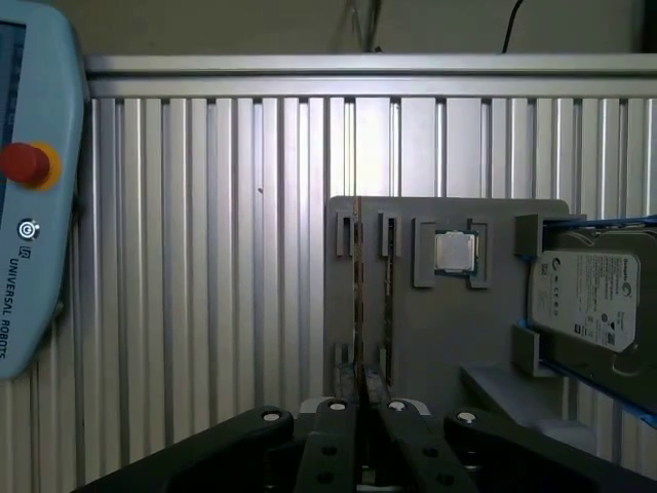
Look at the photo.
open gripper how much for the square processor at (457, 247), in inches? 1.4 in wide.
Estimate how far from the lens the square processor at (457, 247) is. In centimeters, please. It's 33.3 cm away.
